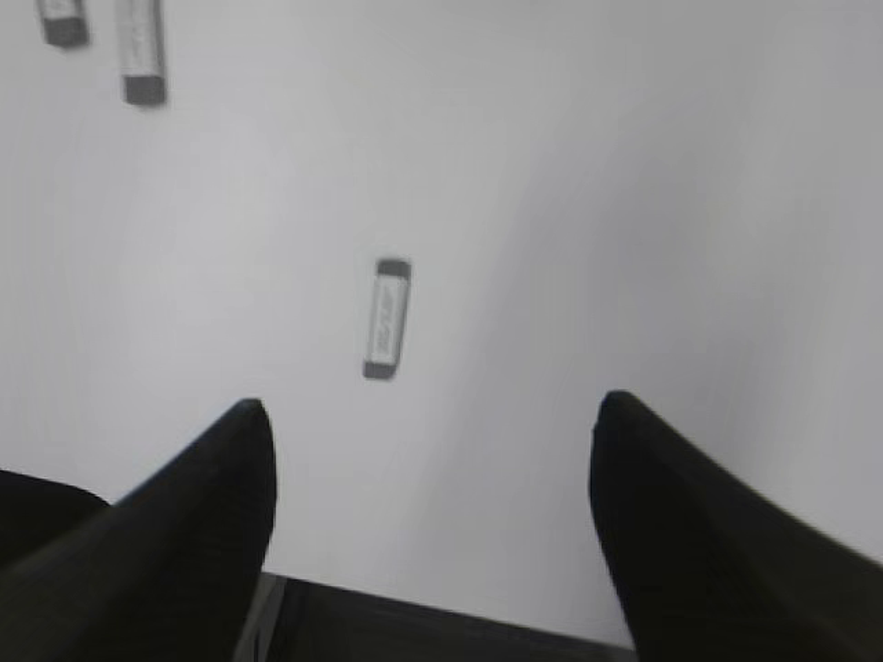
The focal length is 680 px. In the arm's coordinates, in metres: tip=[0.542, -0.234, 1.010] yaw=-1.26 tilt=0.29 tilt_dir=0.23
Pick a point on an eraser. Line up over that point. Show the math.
Eraser: pixel (393, 272)
Where the gripper would land: (418, 296)
Gap right in the image: about -0.013 m
Gap up in the image: about 0.013 m
Image right, in the arm's axes = (cos(yaw), sin(yaw)) = (cos(-1.26), sin(-1.26)) = (0.306, -0.952)
Image up, in the arm's axes = (-sin(yaw), cos(yaw)) = (0.952, 0.306)
Move = gap right * image right + gap up * image up = -0.013 * (0.306, -0.952) + 0.013 * (0.952, 0.306) = (0.008, 0.016) m
Goal = tip + move = (0.542, -0.234) + (0.008, 0.016) = (0.550, -0.218) m
Distance to move = sqrt(0.008^2 + 0.016^2) = 0.018 m
Already lined up (within 0.02 m)? 0.018 < 0.02, so yes
